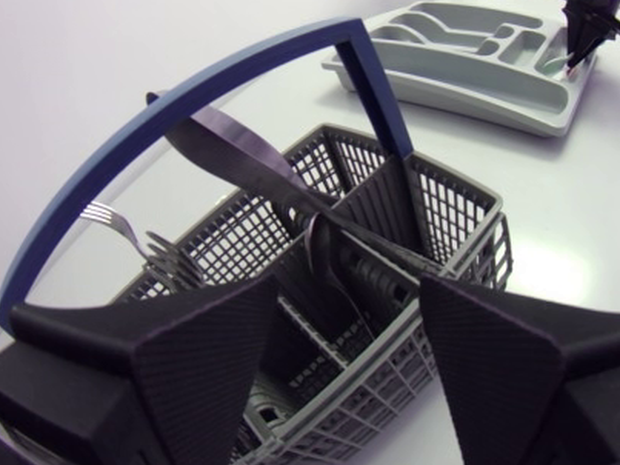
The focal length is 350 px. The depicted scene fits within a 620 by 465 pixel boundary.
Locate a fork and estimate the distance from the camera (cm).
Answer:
[125,227], 21.3 cm

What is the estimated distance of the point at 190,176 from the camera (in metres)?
0.521

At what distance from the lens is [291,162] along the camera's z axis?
245 millimetres

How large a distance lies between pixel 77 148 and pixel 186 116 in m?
0.571

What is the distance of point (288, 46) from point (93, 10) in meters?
0.574

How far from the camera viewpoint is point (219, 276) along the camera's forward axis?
25.2cm

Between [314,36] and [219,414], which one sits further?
[314,36]

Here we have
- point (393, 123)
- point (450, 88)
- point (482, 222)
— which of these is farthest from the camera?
point (450, 88)

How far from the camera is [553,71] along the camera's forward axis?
35.3 centimetres

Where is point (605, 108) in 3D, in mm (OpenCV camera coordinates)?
(356, -140, 289)

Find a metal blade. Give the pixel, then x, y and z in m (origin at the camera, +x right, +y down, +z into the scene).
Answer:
(239, 150), at (-0.032, -0.036, 0.151)

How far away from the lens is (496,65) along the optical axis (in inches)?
13.87

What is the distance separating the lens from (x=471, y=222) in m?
0.181

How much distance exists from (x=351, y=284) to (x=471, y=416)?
14.0 cm

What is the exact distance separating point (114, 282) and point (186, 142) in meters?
0.376

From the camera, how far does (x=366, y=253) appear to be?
178 mm

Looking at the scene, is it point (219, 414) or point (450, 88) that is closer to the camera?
point (219, 414)

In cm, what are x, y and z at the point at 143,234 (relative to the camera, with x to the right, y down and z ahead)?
(-24.4, 0.9, 47.3)

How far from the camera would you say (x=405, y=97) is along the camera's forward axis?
42.6 cm
